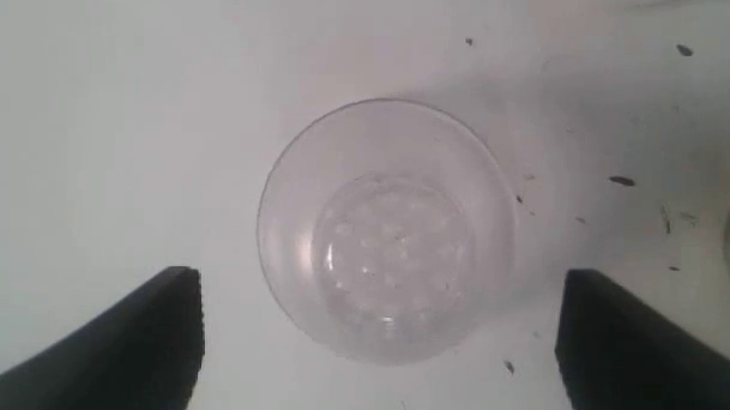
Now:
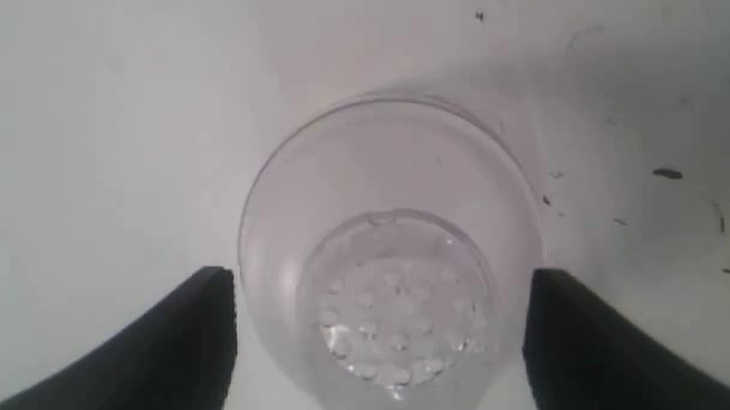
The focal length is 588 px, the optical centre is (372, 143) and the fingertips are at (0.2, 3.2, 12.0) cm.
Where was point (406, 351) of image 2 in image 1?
[399, 289]
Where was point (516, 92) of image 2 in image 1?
[496, 105]
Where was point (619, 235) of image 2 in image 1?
[580, 232]
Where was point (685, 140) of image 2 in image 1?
[635, 153]
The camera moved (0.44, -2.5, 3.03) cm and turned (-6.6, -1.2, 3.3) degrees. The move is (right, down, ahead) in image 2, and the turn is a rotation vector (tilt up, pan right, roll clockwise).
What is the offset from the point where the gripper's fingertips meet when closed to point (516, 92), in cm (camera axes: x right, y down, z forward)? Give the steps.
Match in image 1: (496, 105)
Lens distortion: small
With the camera's turn undone = (496, 105) rotated by (6.6, 1.2, -3.3) degrees = (506, 28)
Parallax in y = 28 − 92 = -64 px
Pixels from centre = 28 − 143 = -115 px
Depth = (focal length × move down − pixels from centre × move ahead) / parallax = (588 × (-2.5) − (-115) × 3.03) / (-64) = (-1470 − (-348.45)) / (-64) = -1121.55 / (-64) = 17.5 cm
Right of the camera = (x − centre x) × depth / focal length = (516 − 372) × 17.5 / 588 = 4.3 cm
Down from the camera = (y − centre y) × depth / focal length = (92 − 143) × 17.5 / 588 = -1.5 cm
Offset = (right, down, depth) − fingertips = (4.3, -1.5, 17.5) − (0.2, 3.2, 12.0) = (4.1, -4.7, 5.5) cm
Would the fingertips close on that exact spot? no
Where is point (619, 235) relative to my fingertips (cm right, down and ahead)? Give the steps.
Match in image 1: (580, 232)
Lens distortion: small
With the camera's turn undone = (580, 232) rotated by (6.6, 1.2, -3.3) degrees = (595, 152)
Parallax in y = 152 − 235 = -83 px
Pixels from centre = 152 − 143 = 9 px
Depth = (focal length × move down − pixels from centre × move ahead) / parallax = (588 × (-2.5) − 9 × 3.03) / (-83) = (-1470 − 27.27) / (-83) = -1497.27 / (-83) = 18.0 cm
Right of the camera = (x − centre x) × depth / focal length = (619 − 372) × 18.0 / 588 = 7.6 cm
Down from the camera = (y − centre y) × depth / focal length = (235 − 143) × 18.0 / 588 = 2.8 cm
Offset = (right, down, depth) − fingertips = (7.6, 2.8, 18.0) − (0.2, 3.2, 12.0) = (7.4, -0.4, 6.0) cm
Would the fingertips close on that exact spot? no
